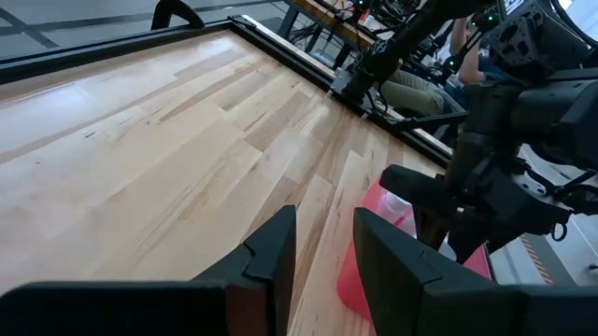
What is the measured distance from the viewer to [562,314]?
3.6 centimetres

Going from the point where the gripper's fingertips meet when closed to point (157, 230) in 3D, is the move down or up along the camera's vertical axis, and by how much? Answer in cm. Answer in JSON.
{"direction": "down", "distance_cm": 4.1}

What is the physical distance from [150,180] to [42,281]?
0.14m

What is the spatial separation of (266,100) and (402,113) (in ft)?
6.36

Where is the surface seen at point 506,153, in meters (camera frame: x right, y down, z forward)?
(0.199, -0.016, 0.290)

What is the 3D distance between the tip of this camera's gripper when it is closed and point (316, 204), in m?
0.34

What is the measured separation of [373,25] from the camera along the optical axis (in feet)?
6.64

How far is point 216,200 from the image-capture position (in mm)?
364

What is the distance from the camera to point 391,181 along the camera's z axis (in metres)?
0.30

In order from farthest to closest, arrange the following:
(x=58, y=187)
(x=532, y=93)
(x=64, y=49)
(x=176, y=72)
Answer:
(x=176, y=72), (x=64, y=49), (x=58, y=187), (x=532, y=93)

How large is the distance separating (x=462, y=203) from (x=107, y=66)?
1.661ft

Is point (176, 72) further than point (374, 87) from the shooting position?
No

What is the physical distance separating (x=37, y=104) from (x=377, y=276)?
42.1cm

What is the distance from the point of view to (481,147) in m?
0.29

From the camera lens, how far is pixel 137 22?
7.606 feet

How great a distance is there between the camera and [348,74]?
0.83 metres

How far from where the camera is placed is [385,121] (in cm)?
79.1

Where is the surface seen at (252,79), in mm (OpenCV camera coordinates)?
(-102, -191, 638)

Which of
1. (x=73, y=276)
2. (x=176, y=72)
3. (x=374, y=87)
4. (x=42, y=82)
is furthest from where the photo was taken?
(x=374, y=87)

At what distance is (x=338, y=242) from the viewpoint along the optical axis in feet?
1.36

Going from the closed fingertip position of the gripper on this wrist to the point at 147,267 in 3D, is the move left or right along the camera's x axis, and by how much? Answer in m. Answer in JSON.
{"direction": "left", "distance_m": 0.149}

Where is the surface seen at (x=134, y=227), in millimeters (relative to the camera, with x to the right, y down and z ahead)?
(-163, 56, 293)

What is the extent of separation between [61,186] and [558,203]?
45.0 centimetres

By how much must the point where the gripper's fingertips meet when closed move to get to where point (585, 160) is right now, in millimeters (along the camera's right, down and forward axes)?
(204, -27, 116)

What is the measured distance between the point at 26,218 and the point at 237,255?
285 mm

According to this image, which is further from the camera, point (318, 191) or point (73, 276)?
point (318, 191)

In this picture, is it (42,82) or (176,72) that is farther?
(176,72)
